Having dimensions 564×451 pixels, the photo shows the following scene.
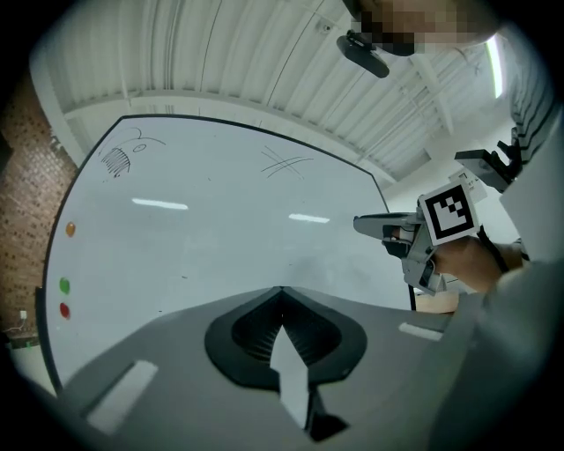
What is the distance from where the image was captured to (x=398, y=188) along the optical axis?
2.725 m

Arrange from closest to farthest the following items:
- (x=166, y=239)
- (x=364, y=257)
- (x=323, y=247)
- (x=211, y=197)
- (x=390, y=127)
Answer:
1. (x=166, y=239)
2. (x=211, y=197)
3. (x=323, y=247)
4. (x=364, y=257)
5. (x=390, y=127)

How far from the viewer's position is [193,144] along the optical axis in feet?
0.916

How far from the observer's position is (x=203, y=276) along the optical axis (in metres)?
0.194

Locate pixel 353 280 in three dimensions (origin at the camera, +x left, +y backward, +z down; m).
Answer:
(-0.192, -0.320, 0.152)

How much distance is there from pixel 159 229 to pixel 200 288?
130 mm

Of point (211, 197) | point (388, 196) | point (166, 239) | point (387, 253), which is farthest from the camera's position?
point (388, 196)

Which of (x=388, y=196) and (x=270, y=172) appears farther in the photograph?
(x=388, y=196)

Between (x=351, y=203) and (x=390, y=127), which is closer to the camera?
(x=351, y=203)

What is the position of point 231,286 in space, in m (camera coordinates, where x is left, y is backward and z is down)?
(0.088, -0.207, 0.106)

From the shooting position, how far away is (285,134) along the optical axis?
163.9cm

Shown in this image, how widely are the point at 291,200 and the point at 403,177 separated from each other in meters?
3.992

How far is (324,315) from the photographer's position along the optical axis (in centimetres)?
6.5

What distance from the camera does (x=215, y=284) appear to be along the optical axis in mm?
197

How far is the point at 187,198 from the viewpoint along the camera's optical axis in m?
0.230

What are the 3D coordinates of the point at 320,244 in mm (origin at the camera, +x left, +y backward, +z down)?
(-93, -319, 49)

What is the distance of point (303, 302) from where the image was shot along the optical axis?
0.266 feet

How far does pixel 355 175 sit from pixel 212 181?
0.598 meters

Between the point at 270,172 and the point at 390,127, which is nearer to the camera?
the point at 270,172

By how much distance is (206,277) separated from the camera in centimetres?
19.6

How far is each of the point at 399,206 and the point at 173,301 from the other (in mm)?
4082

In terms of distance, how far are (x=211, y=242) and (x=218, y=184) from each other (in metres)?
0.131

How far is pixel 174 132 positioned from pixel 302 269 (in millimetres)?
496
